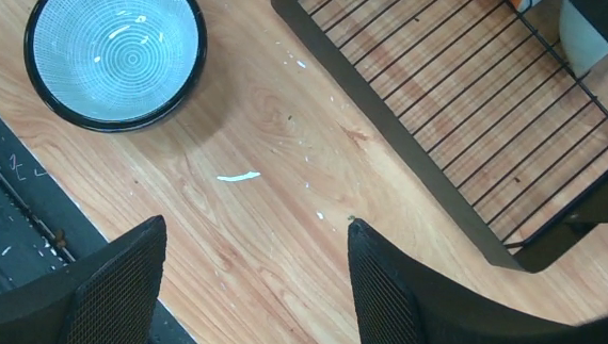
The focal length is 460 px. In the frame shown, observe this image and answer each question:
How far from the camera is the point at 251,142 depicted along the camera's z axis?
1.213ft

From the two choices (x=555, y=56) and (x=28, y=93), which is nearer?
(x=28, y=93)

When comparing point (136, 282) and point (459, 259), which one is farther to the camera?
point (459, 259)

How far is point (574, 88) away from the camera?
0.402 metres

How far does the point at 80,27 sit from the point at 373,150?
24.3 cm

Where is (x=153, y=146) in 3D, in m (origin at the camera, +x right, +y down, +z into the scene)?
(-0.121, -0.021, 0.361)

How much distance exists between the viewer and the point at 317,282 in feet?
1.190

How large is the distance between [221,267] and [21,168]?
0.590ft

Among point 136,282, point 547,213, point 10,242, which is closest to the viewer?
point 136,282

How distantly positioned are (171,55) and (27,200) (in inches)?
6.61

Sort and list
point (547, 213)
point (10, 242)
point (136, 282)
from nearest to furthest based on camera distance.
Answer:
point (136, 282)
point (10, 242)
point (547, 213)

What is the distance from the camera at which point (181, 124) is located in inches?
14.39

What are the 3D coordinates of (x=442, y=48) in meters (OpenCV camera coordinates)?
(0.116, -0.105, 0.395)

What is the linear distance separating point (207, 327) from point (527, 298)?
25.5cm

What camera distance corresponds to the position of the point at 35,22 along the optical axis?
0.292 metres

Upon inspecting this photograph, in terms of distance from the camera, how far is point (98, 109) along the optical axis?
30.0cm

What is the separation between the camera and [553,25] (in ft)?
1.329

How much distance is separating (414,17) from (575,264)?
243 millimetres

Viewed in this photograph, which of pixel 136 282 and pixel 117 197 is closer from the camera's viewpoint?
pixel 136 282

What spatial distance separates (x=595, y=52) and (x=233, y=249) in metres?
0.299

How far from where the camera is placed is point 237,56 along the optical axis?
1.234 feet

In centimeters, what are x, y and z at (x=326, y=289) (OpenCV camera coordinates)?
(1.7, 9.2, 36.3)

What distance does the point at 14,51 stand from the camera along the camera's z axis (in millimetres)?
358
